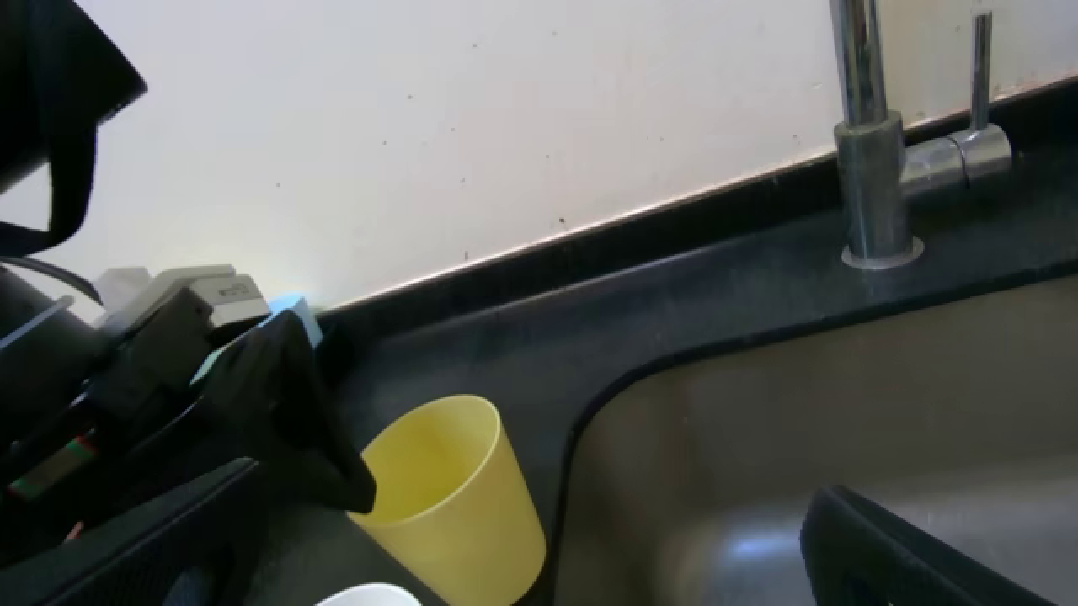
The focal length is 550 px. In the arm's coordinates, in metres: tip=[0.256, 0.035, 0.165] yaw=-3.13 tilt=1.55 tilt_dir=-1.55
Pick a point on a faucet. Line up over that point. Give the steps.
Faucet: at (868, 137)
Going straight down, the gripper lands: below the image
Error right in the image ≈ 0.176 m
Error up in the image ≈ 0.268 m
Image right, in the arm's axes = (cos(yaw), sin(yaw)) = (cos(-3.13), sin(-3.13)) = (-1.000, -0.012)
Image up, in the arm's axes = (-sin(yaw), cos(yaw)) = (0.012, -1.000)
Move = error right × image right + error up × image up = 0.176 × (-1.000, -0.012) + 0.268 × (0.012, -1.000) = (-0.173, -0.270) m
Goal = tip + move = (0.256, 0.035) + (-0.173, -0.270) = (0.083, -0.235) m
Length of the move = √((-0.173)² + (-0.270)²) = 0.321 m
Lined up already (within 0.02 m)? 0.321 ≥ 0.02, so no
